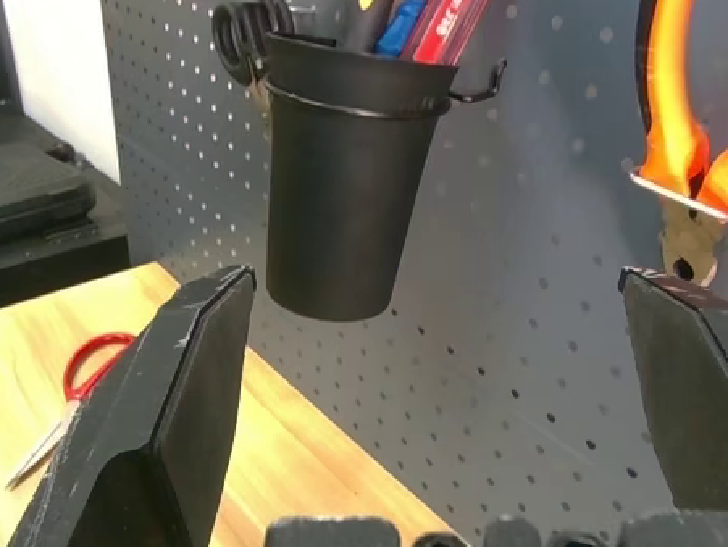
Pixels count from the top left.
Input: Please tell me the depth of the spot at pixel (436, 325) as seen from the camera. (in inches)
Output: 14.9 inches
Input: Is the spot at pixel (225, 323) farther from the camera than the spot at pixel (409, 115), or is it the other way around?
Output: the spot at pixel (409, 115)
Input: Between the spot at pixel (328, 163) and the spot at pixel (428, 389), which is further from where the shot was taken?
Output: the spot at pixel (428, 389)
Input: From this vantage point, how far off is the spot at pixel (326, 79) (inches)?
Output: 9.4 inches
